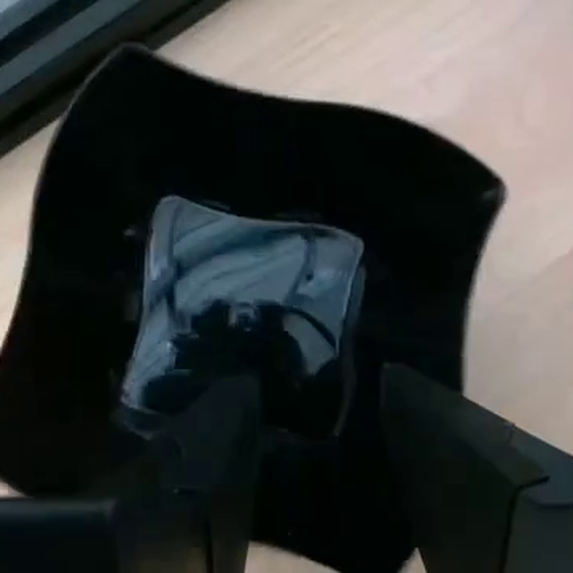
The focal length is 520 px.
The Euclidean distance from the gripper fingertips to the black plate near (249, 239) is 3.8 centimetres.
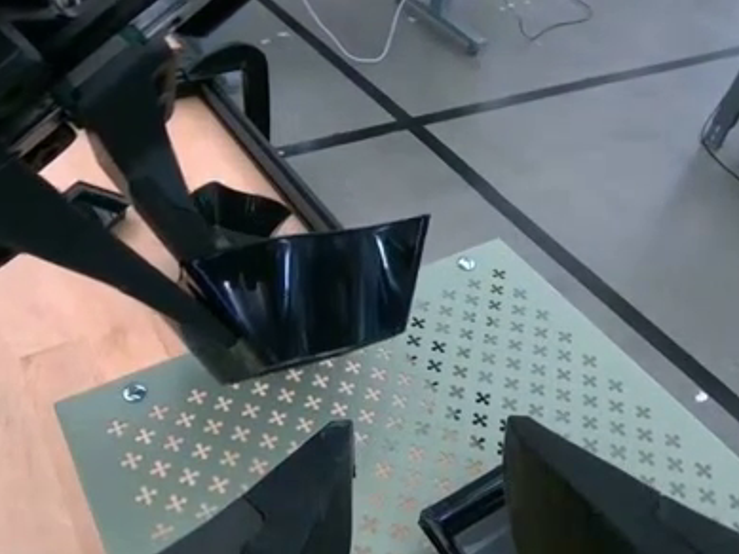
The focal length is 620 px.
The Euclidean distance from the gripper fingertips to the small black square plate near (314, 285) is 9.0 centimetres.
